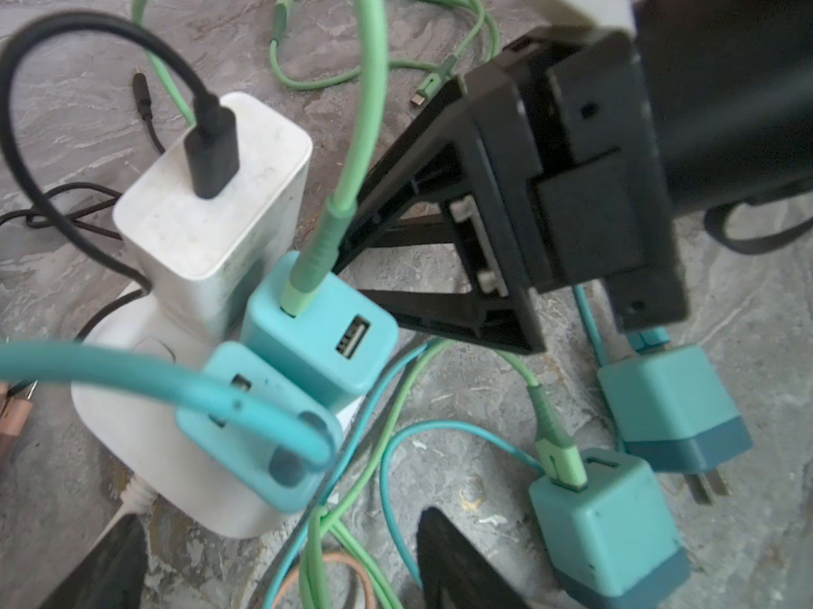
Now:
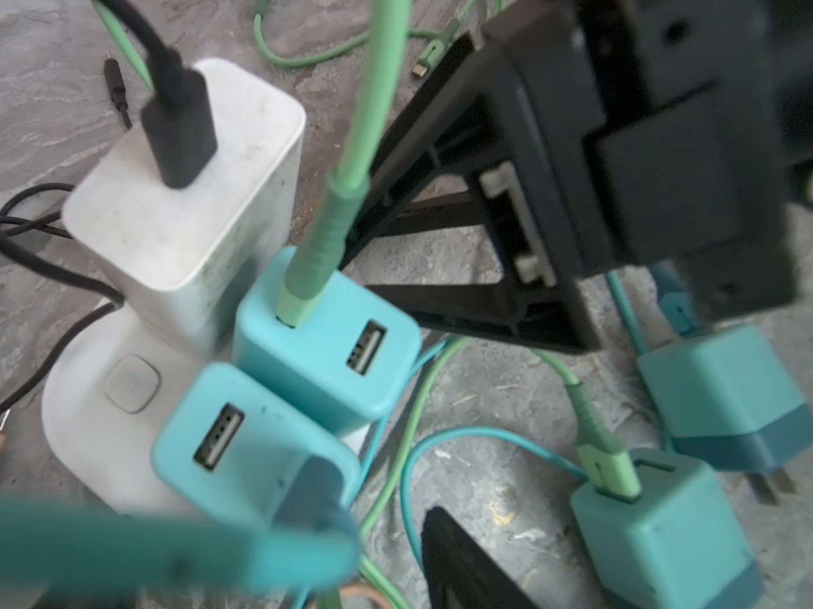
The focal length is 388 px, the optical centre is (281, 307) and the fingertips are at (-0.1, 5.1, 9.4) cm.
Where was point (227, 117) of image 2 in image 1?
[249, 143]
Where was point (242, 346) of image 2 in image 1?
[250, 330]
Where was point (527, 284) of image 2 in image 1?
[486, 294]
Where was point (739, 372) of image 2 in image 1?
[682, 385]
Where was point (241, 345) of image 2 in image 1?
[249, 329]
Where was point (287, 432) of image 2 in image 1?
[285, 399]
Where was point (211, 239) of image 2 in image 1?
[232, 240]
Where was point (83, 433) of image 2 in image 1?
[106, 402]
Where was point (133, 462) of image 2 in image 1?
[148, 430]
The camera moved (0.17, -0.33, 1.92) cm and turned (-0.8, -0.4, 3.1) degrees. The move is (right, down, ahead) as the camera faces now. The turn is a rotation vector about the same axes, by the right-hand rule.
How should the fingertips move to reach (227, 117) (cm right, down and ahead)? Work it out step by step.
In image 1: (249, 143)
Lens distortion: small
Without the rotation = (249, 143) rotated by (0.8, 0.4, -3.1) degrees = (243, 139)
Shift in y = 139 - 117 = 22 px
Pixels from centre = 139 - 307 = -168 px
Depth = (focal length * move down - pixels from centre * move ahead) / shift = (388 * (-0.33) - (-168) * 1.92) / 22 = (-128.04 - (-322.56)) / 22 = 194.52 / 22 = 8.8 cm
Right of the camera ≈ -1.2 cm
Down from the camera ≈ -4.1 cm
Offset = (right, down, depth) - fingertips = (-1.2, -4.1, 8.8) - (-0.1, 5.1, 9.4) = (-1.1, -9.2, -0.6) cm
Is that point where the fingertips would close? no
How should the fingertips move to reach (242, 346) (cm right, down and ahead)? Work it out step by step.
In image 1: (250, 330)
Lens distortion: small, but non-square pixels can throw off triangulation
Estimated depth ≈ 9.0 cm
Right of the camera = (x - centre x) * depth / focal length = (242 - 281) * 9.0 / 388 = -0.9 cm
Down from the camera = (y - centre y) * depth / focal length = (346 - 307) * 9.0 / 388 = 0.9 cm
Offset = (right, down, depth) - fingertips = (-0.9, 0.9, 9.0) - (-0.1, 5.1, 9.4) = (-0.8, -4.2, -0.4) cm
Is that point where the fingertips would close? no
